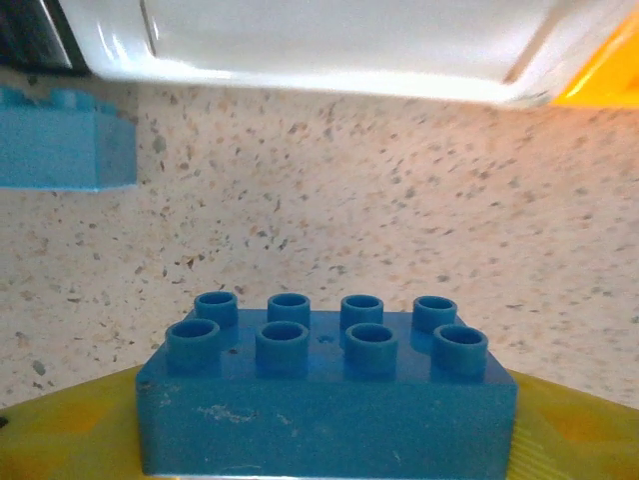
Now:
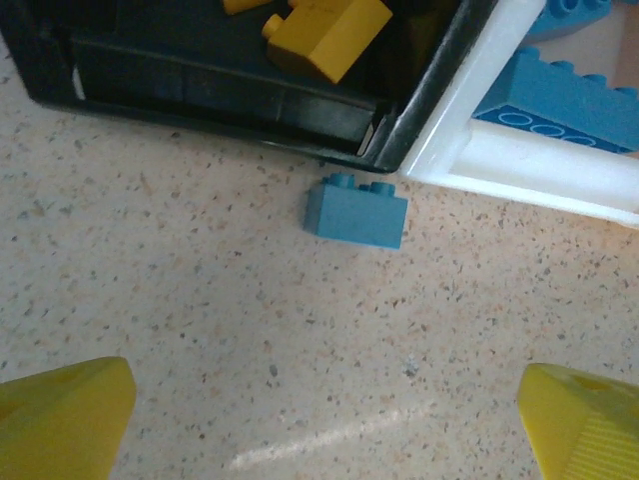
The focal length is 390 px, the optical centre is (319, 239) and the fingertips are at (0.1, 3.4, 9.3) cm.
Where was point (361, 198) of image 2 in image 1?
[10, 117]
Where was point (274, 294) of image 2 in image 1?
[11, 271]
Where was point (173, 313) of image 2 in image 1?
out of view
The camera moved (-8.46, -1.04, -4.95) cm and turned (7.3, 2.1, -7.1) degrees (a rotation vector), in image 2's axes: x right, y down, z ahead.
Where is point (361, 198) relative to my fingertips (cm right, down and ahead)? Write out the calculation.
Same point in image 1: (10, 117)
Lens distortion: small
With the camera's turn undone = (10, 117) rotated by (-7.3, -2.1, 7.1) degrees = (13, 130)
Parallax in x = 13 - 361 = -348 px
Pixels from centre = 13 - 319 = -306 px
Depth = (focal length * move right - pixels from centre * move ahead) / parallax = (390 * (-8.46) - (-306) * (-4.95)) / (-348) = (-3299.4 - 1514.7) / (-348) = -4814.1 / (-348) = 13.8 cm
Right of the camera = (x - centre x) * depth / focal length = (361 - 319) * 13.8 / 390 = 1.5 cm
Down from the camera = (y - centre y) * depth / focal length = (198 - 239) * 13.8 / 390 = -1.5 cm
Offset = (right, down, depth) - fingertips = (1.5, -1.5, 13.8) - (0.1, 3.4, 9.3) = (1.4, -4.9, 4.5) cm
Between the fingers? no
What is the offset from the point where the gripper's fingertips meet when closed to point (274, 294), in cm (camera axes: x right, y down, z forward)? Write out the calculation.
Same point in image 1: (11, 271)
Lens distortion: small
With the camera's turn undone = (11, 271) rotated by (-7.3, -2.1, 7.1) degrees = (-22, 282)
Parallax in x = -22 - 274 = -296 px
Pixels from centre = -22 - 319 = -341 px
Depth = (focal length * move right - pixels from centre * move ahead) / parallax = (390 * (-8.46) - (-341) * (-4.95)) / (-296) = (-3299.4 - 1687.95) / (-296) = -4987.35 / (-296) = 16.8 cm
Right of the camera = (x - centre x) * depth / focal length = (274 - 319) * 16.8 / 390 = -1.9 cm
Down from the camera = (y - centre y) * depth / focal length = (294 - 239) * 16.8 / 390 = 2.4 cm
Offset = (right, down, depth) - fingertips = (-1.9, 2.4, 16.8) - (0.1, 3.4, 9.3) = (-2.0, -1.0, 7.5) cm
Between the fingers? no
